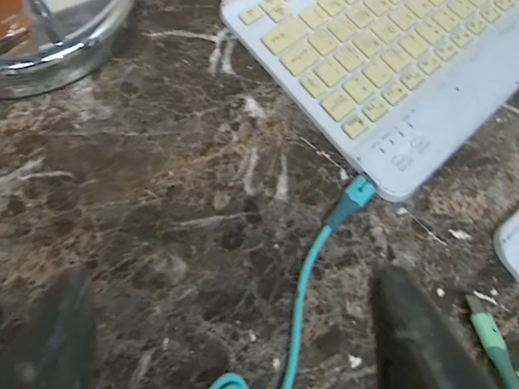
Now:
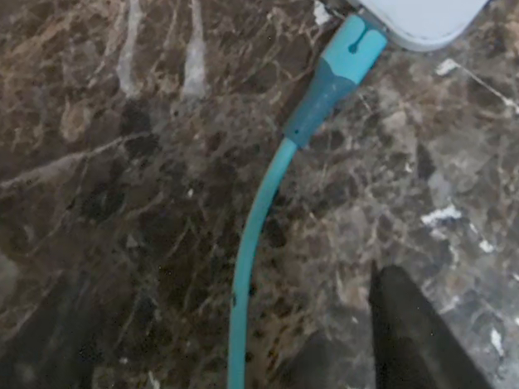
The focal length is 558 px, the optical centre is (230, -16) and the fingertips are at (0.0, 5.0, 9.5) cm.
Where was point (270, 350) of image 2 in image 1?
[311, 329]
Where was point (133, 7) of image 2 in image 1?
[253, 152]
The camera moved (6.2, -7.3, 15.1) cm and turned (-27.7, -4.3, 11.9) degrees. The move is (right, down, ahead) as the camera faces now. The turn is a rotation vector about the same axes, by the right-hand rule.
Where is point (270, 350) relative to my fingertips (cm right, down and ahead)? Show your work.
In image 1: (311, 329)
Lens distortion: small
Without the rotation = (311, 329) rotated by (27.7, 4.3, -11.9) degrees = (375, 3)
Shift in y = 3 - 350 = -347 px
Pixels from centre = 3 - (-16) = 19 px
Depth = (focal length * move down - pixels from centre * move ahead) / shift = (558 * (-7.3) - 19 * 15.1) / (-347) = (-4073.4 - 286.9) / (-347) = -4360.3 / (-347) = 12.6 cm
Right of the camera: about 0.9 cm
Down from the camera: about 7.8 cm
From the fingertips = (right, down, depth) - fingertips = (0.9, 7.8, 12.6) - (0.0, 5.0, 9.5) = (0.9, 2.8, 3.1) cm
If I closed now, would that point be between the fingertips? no
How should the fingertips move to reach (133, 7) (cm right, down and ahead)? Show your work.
In image 1: (253, 152)
Lens distortion: small
Without the rotation = (253, 152) rotated by (27.7, 4.3, -11.9) degrees = (300, -135)
Shift in x = 300 - 133 = 167 px
Pixels from centre = 300 - 230 = 70 px
Depth = (focal length * move right - pixels from centre * move ahead) / shift = (558 * 6.2 - 70 * 15.1) / 167 = (3459.6 - 1057) / 167 = 2402.6 / 167 = 14.4 cm
Right of the camera = (x - centre x) * depth / focal length = (133 - 230) * 14.4 / 558 = -2.5 cm
Down from the camera = (y - centre y) * depth / focal length = (7 - (-16)) * 14.4 / 558 = 0.6 cm
From the fingertips = (right, down, depth) - fingertips = (-2.5, 0.6, 14.4) - (0.0, 5.0, 9.5) = (-2.5, -4.4, 4.9) cm
If I closed now, would that point be between the fingertips? no
